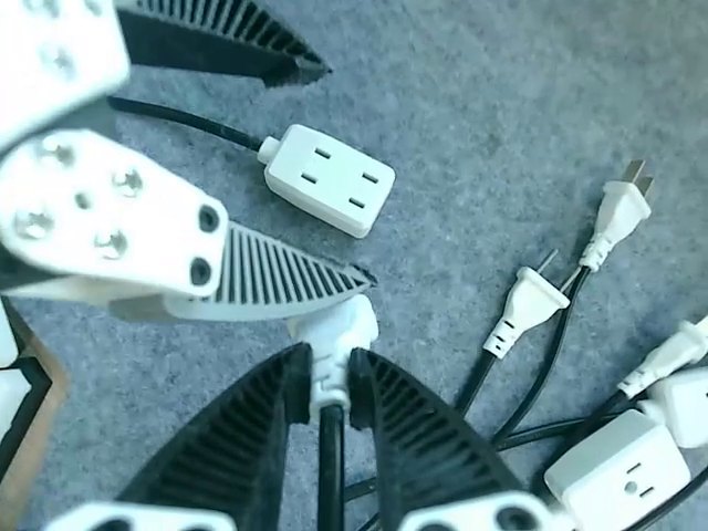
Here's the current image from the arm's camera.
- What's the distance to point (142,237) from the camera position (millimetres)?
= 86
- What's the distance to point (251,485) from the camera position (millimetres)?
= 82
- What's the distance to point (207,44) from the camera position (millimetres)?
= 114
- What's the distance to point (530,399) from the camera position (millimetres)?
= 206
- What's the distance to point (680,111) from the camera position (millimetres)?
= 242
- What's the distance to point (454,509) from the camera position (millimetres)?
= 76
